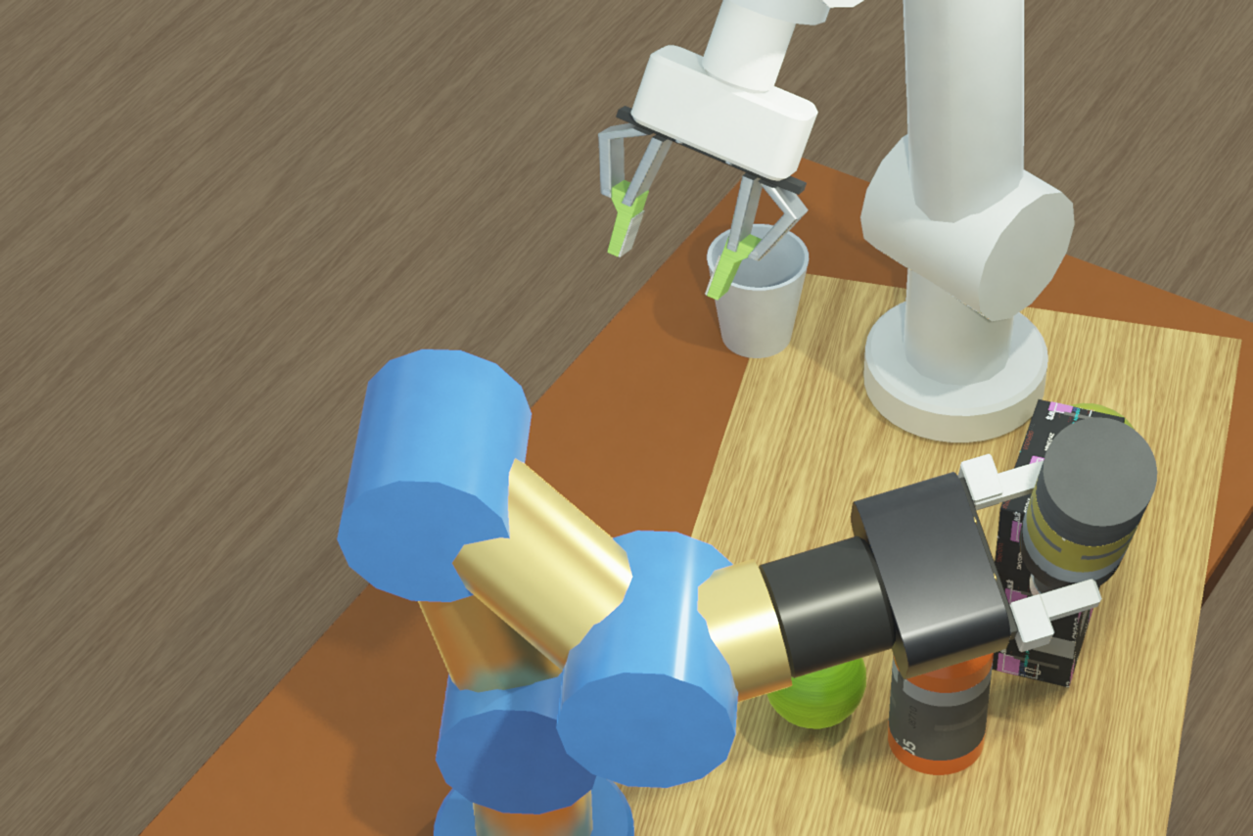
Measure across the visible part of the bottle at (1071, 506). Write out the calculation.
Physical size ≈ 5.8 cm
Opposite edges: (1032, 493), (1136, 529)
Size in the image = √((1136 − 1032)² + (529 − 493)²) = 110 px
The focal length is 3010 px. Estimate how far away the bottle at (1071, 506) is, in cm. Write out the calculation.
Depth = focal length × physical size / size in the image = 3010 × 5.8 / 110 = 158.7 cm
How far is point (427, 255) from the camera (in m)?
3.794
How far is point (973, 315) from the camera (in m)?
2.163
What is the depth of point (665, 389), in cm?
226.4
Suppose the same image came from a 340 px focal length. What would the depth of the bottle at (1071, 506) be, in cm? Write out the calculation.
Depth = focal length × physical size / size in the image = 340 × 5.8 / 110 = 17.9 cm
